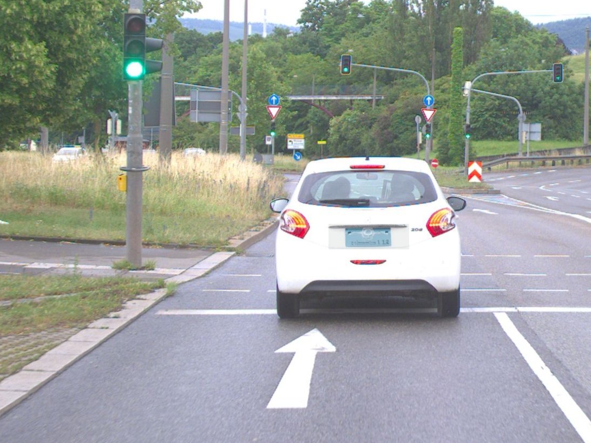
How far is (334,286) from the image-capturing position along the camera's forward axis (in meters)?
15.7

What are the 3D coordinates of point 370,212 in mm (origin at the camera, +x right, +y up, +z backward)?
(645, 71, -15795)

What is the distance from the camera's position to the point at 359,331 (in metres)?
15.3

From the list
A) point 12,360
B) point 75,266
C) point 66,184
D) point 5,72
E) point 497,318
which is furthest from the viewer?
point 66,184

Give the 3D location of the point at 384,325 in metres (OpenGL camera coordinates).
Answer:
(0.76, -0.88, -15.82)

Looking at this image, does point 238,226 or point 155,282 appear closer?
point 155,282

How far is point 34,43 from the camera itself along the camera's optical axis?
30.4m

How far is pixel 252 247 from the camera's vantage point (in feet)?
88.1

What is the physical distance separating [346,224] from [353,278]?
18.2 inches

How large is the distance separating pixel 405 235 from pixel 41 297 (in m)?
3.57

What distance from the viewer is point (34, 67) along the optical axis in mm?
30415

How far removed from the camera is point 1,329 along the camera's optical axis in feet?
48.4

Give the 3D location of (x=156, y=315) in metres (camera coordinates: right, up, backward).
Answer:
(-1.27, -0.85, -17.09)

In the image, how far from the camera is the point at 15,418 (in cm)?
1061

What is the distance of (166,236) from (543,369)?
15.1 m

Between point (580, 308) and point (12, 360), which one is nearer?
point (12, 360)

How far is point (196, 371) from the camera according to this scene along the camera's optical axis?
12.8 meters

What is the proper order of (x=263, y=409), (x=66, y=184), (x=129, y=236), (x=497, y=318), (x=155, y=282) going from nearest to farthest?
(x=263, y=409) < (x=497, y=318) < (x=155, y=282) < (x=129, y=236) < (x=66, y=184)

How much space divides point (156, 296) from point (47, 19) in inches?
527

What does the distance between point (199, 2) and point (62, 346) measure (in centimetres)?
3719

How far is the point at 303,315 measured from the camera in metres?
16.2

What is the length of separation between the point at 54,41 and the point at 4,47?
84 centimetres

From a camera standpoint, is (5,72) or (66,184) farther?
(66,184)
